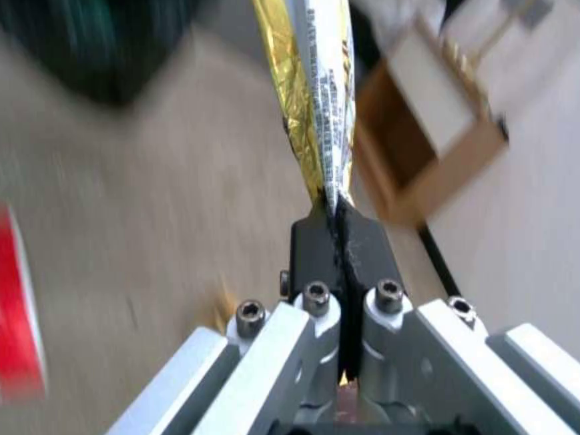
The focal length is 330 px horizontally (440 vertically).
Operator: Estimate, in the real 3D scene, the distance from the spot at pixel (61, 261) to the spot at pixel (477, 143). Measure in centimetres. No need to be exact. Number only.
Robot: 113
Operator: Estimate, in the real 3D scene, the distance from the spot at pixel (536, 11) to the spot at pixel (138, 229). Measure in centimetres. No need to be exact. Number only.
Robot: 142
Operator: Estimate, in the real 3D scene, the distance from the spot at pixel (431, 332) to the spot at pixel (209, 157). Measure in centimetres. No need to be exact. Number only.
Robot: 75
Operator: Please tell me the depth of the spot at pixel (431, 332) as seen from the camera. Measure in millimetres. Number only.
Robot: 73
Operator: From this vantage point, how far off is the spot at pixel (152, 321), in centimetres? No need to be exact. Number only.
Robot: 50
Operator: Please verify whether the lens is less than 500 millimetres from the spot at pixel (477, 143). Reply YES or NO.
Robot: NO
